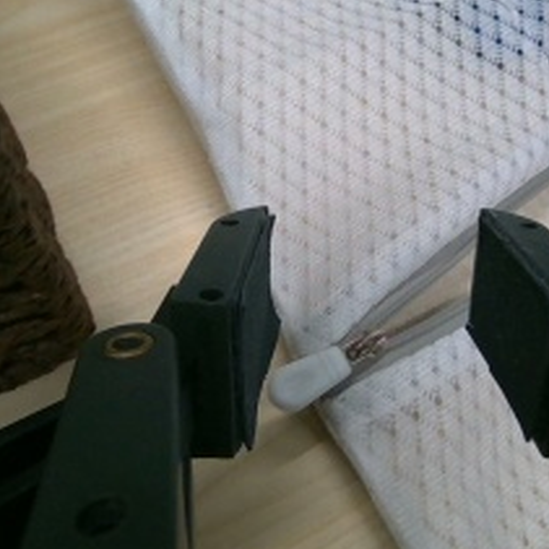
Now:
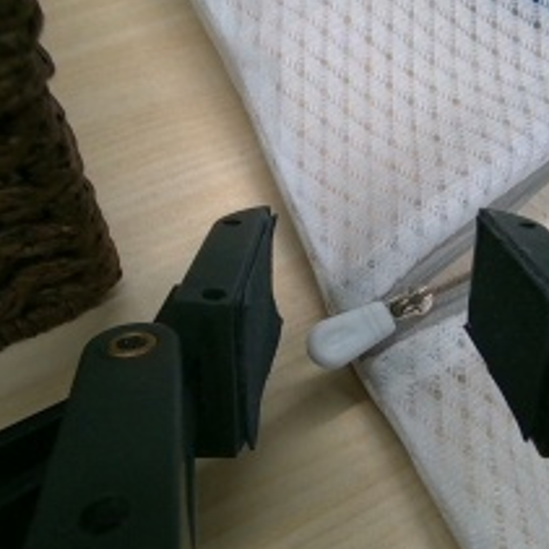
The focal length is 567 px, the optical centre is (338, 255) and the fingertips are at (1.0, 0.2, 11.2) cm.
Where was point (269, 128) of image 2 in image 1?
[232, 184]
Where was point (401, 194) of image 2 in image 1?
[356, 243]
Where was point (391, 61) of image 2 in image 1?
[346, 116]
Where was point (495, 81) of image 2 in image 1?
[443, 133]
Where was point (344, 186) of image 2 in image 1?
[304, 236]
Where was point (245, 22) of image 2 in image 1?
[208, 86]
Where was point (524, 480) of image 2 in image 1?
[476, 511]
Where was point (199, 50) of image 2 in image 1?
[167, 109]
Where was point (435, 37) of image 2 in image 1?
[387, 93]
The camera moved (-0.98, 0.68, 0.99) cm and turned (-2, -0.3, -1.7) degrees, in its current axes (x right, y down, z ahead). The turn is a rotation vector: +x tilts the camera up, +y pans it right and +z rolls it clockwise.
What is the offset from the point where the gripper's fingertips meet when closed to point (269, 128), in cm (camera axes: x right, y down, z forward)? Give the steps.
Same point in image 1: (232, 184)
Lens distortion: small
Corrected for the turn = (232, 184) rotated by (2, 0.3, 1.7) degrees = (237, 161)
Parallax in y = 161 - 128 = 33 px
Pixels from centre = 161 - 255 = -94 px
Depth = (focal length * move down - pixels from centre * move ahead) / parallax = (567 * 0.68 - (-94) * 0.99) / 33 = (385.56 - (-93.06)) / 33 = 478.62 / 33 = 14.5 cm
Right of the camera = (x - centre x) * depth / focal length = (269 - 338) * 14.5 / 567 = -1.8 cm
Down from the camera = (y - centre y) * depth / focal length = (128 - 255) * 14.5 / 567 = -3.2 cm
Offset = (right, down, depth) - fingertips = (-1.8, -3.2, 14.5) - (1.0, 0.2, 11.2) = (-2.8, -3.4, 3.3) cm
Is that point where the fingertips would close? no
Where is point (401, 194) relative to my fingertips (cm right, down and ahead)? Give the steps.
Same point in image 1: (356, 243)
Lens distortion: small
Corrected for the turn = (356, 243) rotated by (2, 0.3, 1.7) degrees = (360, 224)
Parallax in x = 360 - 401 = -41 px
Pixels from centre = 360 - 338 = 22 px
Depth = (focal length * move right - pixels from centre * move ahead) / parallax = (567 * (-0.98) - 22 * 0.99) / (-41) = (-555.66 - 21.78) / (-41) = -577.44 / (-41) = 14.1 cm
Right of the camera = (x - centre x) * depth / focal length = (401 - 338) * 14.1 / 567 = 1.6 cm
Down from the camera = (y - centre y) * depth / focal length = (194 - 255) * 14.1 / 567 = -1.5 cm
Offset = (right, down, depth) - fingertips = (1.6, -1.5, 14.1) - (1.0, 0.2, 11.2) = (0.6, -1.7, 2.9) cm
Is that point where the fingertips would close? no
